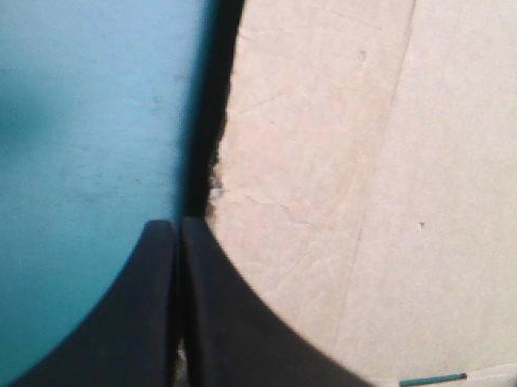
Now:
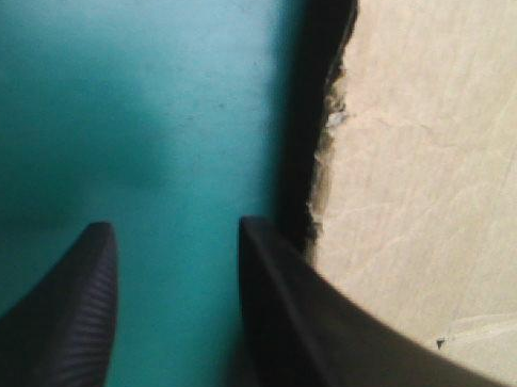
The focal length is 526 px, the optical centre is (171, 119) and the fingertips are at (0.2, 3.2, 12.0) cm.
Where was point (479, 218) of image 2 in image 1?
[336, 287]
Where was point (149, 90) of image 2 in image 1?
[85, 164]
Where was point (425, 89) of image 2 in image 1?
[281, 178]
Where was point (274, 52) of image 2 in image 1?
[176, 145]
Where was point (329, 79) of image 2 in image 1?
[211, 164]
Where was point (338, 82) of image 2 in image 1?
[216, 167]
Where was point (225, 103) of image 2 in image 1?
[140, 179]
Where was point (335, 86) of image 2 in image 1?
[214, 170]
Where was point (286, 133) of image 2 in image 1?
[183, 204]
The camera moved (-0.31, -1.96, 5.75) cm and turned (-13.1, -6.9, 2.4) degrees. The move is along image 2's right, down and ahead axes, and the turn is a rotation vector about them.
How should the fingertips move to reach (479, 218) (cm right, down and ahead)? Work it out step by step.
Match in image 1: (336, 287)
Lens distortion: small
Without the rotation = (336, 287) rotated by (13.1, 6.9, -2.4) degrees = (404, 158)
Shift in x = 404 - 479 = -75 px
Pixels from centre = 404 - 171 = 233 px
Depth = (focal length * move right - pixels from centre * move ahead) / shift = (526 * (-0.31) - 233 * 5.75) / (-75) = (-163.06 - 1339.75) / (-75) = -1502.81 / (-75) = 20.0 cm
Right of the camera: about 11.5 cm
Down from the camera: about 3.7 cm
Offset = (right, down, depth) - fingertips = (11.5, 3.7, 20.0) - (0.2, 3.2, 12.0) = (11.3, 0.5, 8.0) cm
Between the fingers? no
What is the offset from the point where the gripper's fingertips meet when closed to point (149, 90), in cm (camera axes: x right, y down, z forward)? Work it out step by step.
Match in image 1: (85, 164)
Lens distortion: small
Without the rotation = (85, 164) rotated by (13.1, 6.9, -2.4) degrees = (148, 45)
Shift in y = 45 - 90 = -45 px
Pixels from centre = 45 - 119 = -74 px
Depth = (focal length * move down - pixels from centre * move ahead) / shift = (526 * (-1.96) - (-74) * 5.75) / (-45) = (-1030.96 - (-425.5)) / (-45) = -605.46 / (-45) = 13.5 cm
Right of the camera = (x - centre x) * depth / focal length = (149 - 171) * 13.5 / 526 = -0.6 cm
Down from the camera = (y - centre y) * depth / focal length = (90 - 119) * 13.5 / 526 = -0.7 cm
Offset = (right, down, depth) - fingertips = (-0.6, -0.7, 13.5) - (0.2, 3.2, 12.0) = (-0.8, -3.9, 1.5) cm
Between the fingers? no
